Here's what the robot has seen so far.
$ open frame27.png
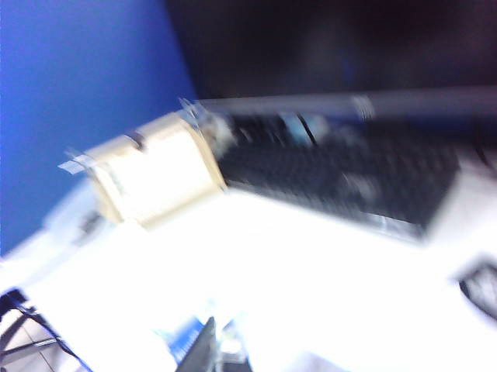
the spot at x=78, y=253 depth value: 62.9 centimeters
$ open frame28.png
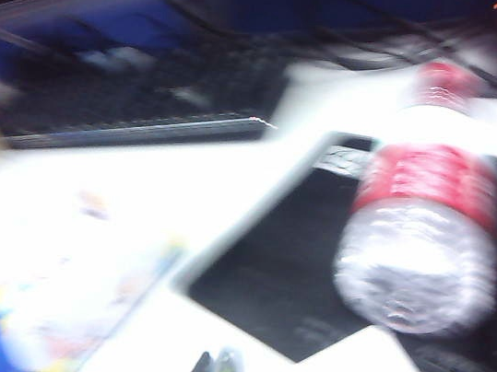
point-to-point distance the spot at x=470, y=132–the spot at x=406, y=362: 13.4 centimeters
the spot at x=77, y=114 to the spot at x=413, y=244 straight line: 39.0 centimeters
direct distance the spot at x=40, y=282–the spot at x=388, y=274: 17.1 centimeters
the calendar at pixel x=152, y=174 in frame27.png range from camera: 60.6 centimeters
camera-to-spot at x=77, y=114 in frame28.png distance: 45.8 centimeters
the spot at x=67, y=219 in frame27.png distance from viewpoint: 67.0 centimeters
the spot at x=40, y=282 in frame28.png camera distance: 21.6 centimeters
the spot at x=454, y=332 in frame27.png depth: 34.1 centimeters
